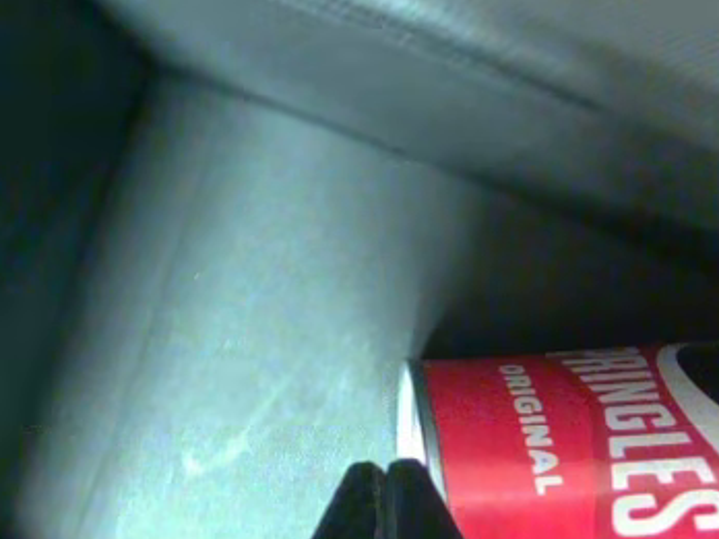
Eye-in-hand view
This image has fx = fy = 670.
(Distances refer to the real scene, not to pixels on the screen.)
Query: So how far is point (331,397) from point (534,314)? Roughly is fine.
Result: 2 in.
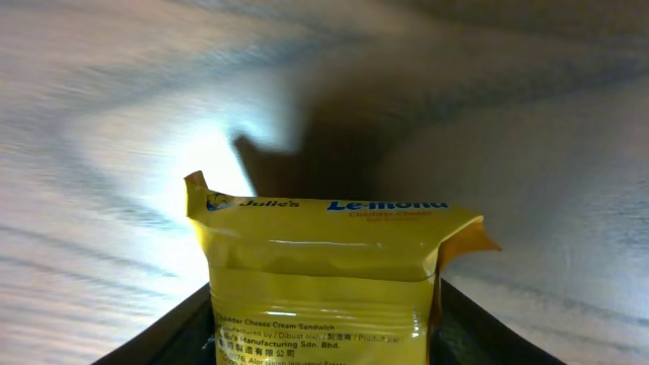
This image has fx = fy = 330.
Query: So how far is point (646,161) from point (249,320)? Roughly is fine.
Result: 5 in.
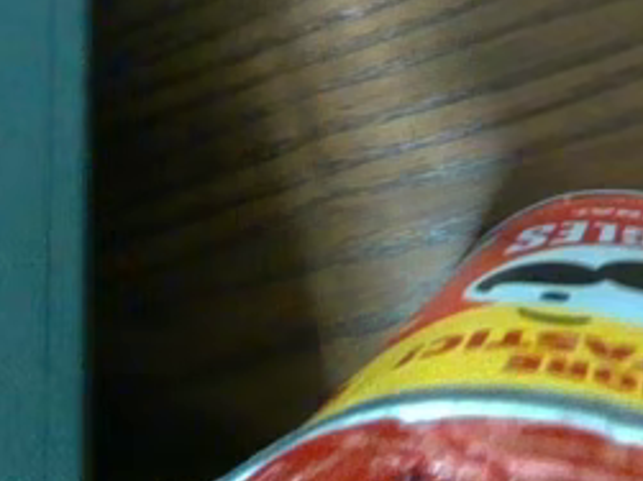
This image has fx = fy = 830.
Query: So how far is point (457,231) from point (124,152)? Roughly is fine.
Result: 3 in.
